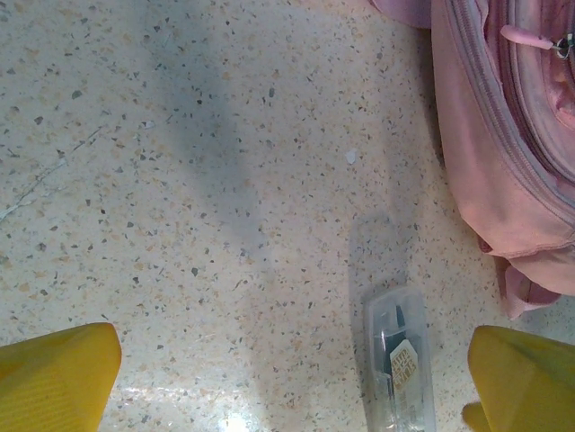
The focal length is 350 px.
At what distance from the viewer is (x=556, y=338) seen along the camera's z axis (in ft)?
1.113

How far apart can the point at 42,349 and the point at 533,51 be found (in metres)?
0.261

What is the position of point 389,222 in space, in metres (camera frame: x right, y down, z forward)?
(0.069, 0.005, 0.236)

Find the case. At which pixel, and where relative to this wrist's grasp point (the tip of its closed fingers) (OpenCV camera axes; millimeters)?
(400, 369), offset (76, 71, 145)

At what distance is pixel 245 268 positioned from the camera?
0.191m

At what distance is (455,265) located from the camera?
26.8cm

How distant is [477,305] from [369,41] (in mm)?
219

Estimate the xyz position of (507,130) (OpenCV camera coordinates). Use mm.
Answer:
(124, -48, 195)

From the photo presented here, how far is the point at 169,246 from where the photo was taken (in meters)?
0.173

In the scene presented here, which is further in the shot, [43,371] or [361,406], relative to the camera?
[361,406]

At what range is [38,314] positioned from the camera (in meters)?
0.149

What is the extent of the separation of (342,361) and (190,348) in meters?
0.099

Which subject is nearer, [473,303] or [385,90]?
[385,90]

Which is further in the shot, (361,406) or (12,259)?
(361,406)

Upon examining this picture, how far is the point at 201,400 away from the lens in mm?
182

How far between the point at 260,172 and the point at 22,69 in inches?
4.48

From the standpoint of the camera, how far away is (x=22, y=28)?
5.67 inches

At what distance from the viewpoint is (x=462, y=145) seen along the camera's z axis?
222 millimetres
